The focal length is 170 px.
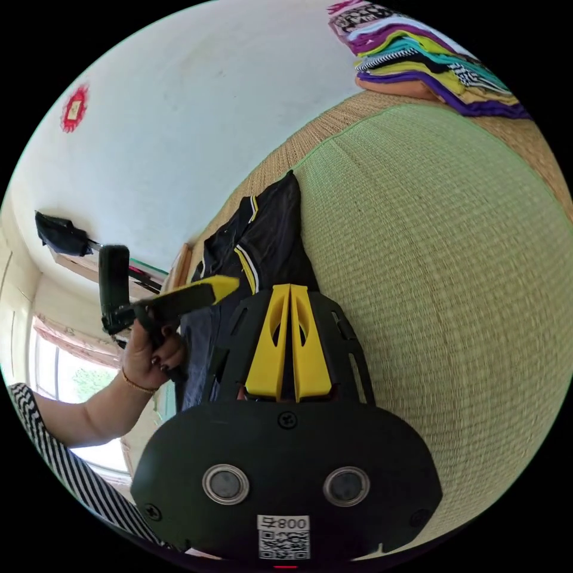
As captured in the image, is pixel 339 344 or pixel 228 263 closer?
pixel 339 344

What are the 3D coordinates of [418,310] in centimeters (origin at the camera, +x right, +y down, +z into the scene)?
(9.4, 1.4, 9.8)

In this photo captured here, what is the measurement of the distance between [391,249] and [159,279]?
152.9 cm

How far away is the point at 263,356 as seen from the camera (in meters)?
0.071

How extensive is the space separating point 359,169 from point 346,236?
110 millimetres

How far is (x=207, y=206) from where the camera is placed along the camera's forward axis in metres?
0.670

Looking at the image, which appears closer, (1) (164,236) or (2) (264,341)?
(2) (264,341)

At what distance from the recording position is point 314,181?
23.9 centimetres

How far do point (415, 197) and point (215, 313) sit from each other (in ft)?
1.232

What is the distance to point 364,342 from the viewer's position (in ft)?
0.399

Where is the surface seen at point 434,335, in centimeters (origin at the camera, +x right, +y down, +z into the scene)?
(9.9, 3.0, 8.5)

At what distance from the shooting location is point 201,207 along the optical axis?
0.667 meters

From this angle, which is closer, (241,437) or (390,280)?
(241,437)

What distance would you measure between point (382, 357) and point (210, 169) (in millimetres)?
757

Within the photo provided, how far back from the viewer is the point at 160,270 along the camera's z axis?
1.117m

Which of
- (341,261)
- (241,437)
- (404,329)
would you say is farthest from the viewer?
(341,261)

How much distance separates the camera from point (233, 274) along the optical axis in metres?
0.328

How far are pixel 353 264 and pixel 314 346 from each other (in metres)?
0.103

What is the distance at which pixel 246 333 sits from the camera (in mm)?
80

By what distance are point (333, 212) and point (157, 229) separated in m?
1.006

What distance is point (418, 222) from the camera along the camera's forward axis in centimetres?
11.3

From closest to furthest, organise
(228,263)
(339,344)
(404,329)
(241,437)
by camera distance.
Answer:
(241,437) → (339,344) → (404,329) → (228,263)

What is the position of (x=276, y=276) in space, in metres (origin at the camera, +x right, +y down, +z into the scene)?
(-0.016, -0.021, 0.219)
